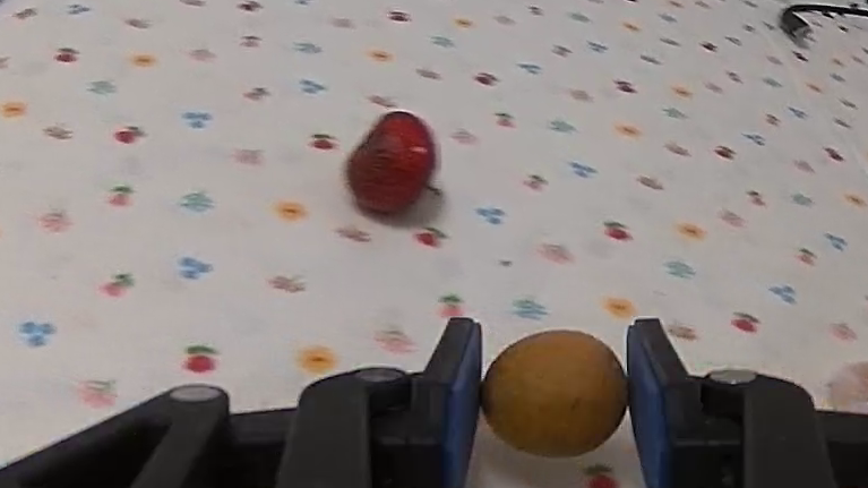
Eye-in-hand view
Q1. Which side of the red fruit at (395,162), right or left, should a spoon go if it must sit between the red fruit at (395,162) and the small yellow-brown round fruit at (552,397) in the picture?
A1. right

Q2. If depth keying removed only the more distant of the small yellow-brown round fruit at (552,397) and the red fruit at (395,162), would the red fruit at (395,162) disappear from the picture?
A2. yes

Q3. To shift a digital zoom from framing the red fruit at (395,162) to framing the small yellow-brown round fruit at (552,397), which horizontal direction must the view pan in the image, right or left?
A3. right

